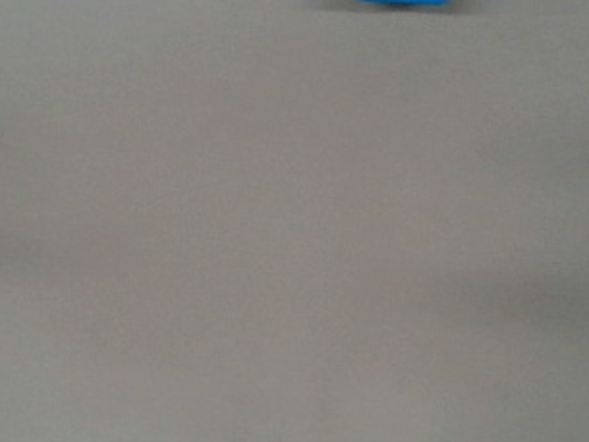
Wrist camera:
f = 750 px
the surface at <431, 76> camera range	50.0 cm.
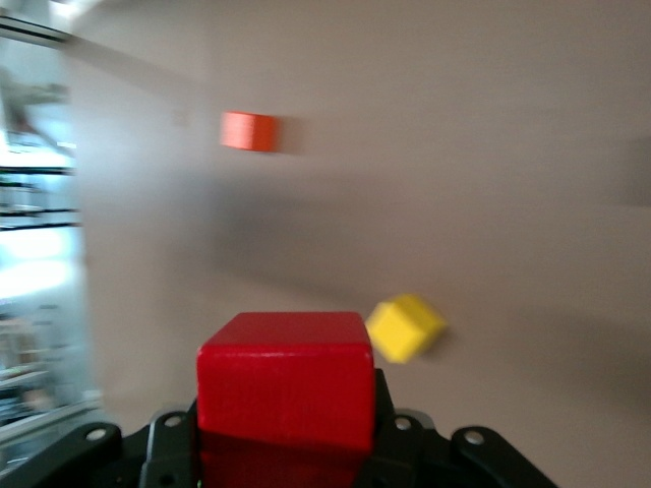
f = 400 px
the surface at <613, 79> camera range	30.2 cm.
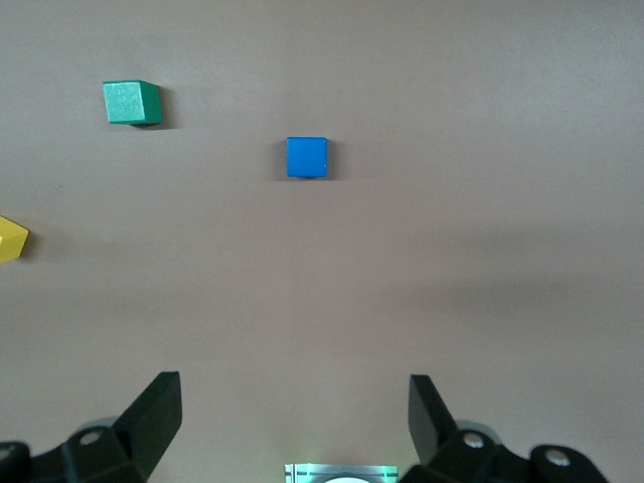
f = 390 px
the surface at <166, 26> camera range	50.6 cm.
